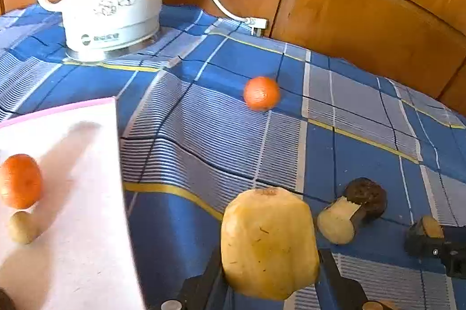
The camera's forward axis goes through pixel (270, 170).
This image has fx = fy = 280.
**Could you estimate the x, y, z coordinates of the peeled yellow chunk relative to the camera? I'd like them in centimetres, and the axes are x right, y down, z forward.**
(0.0, 2.1, 9.7)

